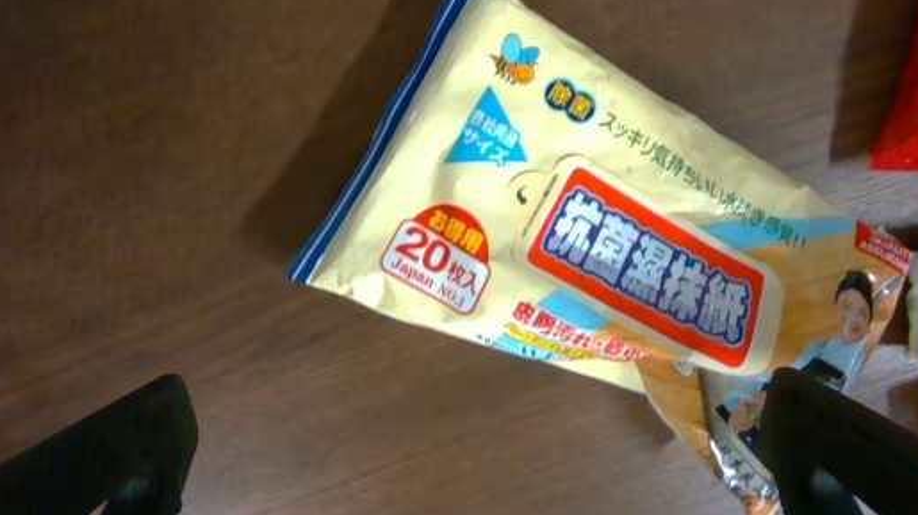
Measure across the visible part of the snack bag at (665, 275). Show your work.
Real size ~ 19.1 cm
Edge pixels: (384, 118), (846, 377)
Size in pixels = sqrt((846 - 384)**2 + (377 - 118)**2) = 530 px
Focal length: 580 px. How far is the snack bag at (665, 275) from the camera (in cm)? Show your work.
Distance = focal length * real size / size in pixels = 580 * 19.1 / 530 = 20.9 cm
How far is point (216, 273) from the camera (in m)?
0.232
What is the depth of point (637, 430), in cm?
25.8
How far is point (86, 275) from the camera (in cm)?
22.7
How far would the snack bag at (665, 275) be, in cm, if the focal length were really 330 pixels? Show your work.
Distance = focal length * real size / size in pixels = 330 * 19.1 / 530 = 11.9 cm
